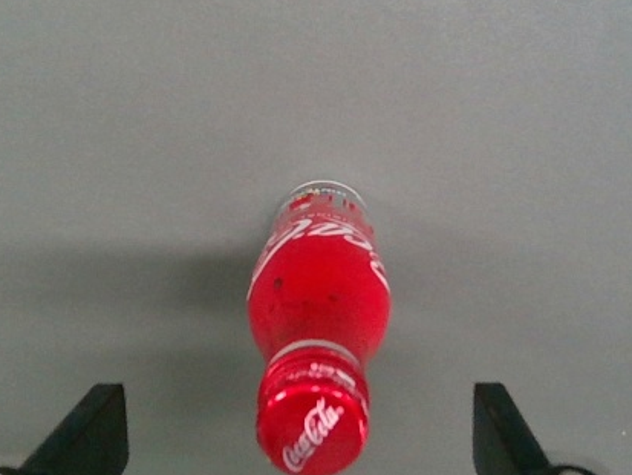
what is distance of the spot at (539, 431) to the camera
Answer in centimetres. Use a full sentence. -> The distance from the camera to the spot at (539, 431) is 34.6 cm.
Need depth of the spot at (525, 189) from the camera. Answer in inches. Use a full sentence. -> From the lens, the spot at (525, 189) is about 12.1 in away.
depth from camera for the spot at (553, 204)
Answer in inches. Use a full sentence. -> The spot at (553, 204) lies at roughly 12.2 in from the camera.
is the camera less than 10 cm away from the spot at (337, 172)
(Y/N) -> N
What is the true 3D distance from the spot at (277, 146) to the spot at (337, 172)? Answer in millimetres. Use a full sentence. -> The distance of the spot at (277, 146) from the spot at (337, 172) is about 34 mm.
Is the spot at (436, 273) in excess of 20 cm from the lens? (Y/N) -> Y
